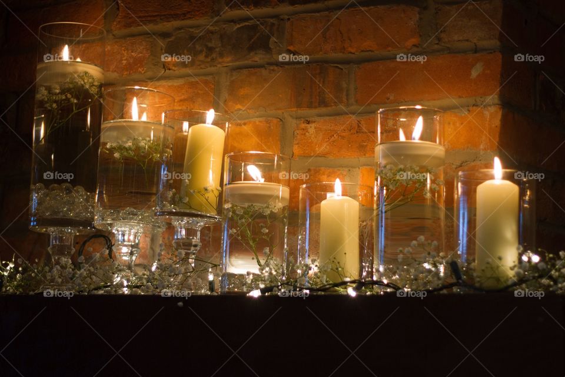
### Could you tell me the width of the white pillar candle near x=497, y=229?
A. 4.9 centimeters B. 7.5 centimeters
A.

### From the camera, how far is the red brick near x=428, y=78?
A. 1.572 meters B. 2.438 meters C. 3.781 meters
A.

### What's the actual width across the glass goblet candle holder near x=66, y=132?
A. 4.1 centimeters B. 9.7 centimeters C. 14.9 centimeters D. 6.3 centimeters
B.

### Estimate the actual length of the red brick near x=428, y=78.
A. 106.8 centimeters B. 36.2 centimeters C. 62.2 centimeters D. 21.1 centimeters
D.

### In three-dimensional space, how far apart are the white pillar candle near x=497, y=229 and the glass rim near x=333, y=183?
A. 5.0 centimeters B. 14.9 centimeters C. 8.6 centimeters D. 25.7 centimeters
D.

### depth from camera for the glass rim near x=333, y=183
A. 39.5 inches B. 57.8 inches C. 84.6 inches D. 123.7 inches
B.

